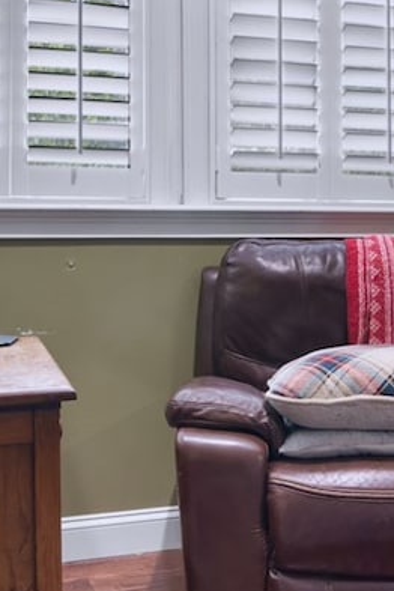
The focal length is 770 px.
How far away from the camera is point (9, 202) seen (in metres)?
2.44

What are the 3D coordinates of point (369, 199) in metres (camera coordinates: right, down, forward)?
(0.64, -0.36, 2.85)

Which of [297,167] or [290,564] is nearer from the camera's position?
[290,564]

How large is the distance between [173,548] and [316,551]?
3.14 ft

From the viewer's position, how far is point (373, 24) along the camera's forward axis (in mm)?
2784

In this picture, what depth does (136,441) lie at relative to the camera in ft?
8.64

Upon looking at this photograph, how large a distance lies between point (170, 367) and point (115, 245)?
0.46 meters

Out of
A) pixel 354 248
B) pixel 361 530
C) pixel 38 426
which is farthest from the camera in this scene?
pixel 354 248

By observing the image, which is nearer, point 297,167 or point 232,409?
point 232,409

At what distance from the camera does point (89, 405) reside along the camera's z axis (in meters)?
2.58

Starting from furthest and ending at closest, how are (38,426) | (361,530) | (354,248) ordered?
(354,248)
(361,530)
(38,426)

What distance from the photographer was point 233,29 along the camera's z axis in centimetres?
262

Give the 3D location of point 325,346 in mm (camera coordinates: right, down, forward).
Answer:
(402, 154, 2433)

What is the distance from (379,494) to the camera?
1845 mm

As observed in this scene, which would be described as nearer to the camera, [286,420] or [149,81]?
[286,420]

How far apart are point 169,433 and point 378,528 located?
980 millimetres

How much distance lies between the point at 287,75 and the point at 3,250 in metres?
1.17

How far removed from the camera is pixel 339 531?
183cm

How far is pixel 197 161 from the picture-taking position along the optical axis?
2.63 m

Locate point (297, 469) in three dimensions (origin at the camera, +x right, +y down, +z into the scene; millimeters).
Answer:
(241, 416, 1906)

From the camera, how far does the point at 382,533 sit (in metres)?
1.83

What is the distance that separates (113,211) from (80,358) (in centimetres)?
50

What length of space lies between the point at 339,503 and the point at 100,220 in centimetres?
119
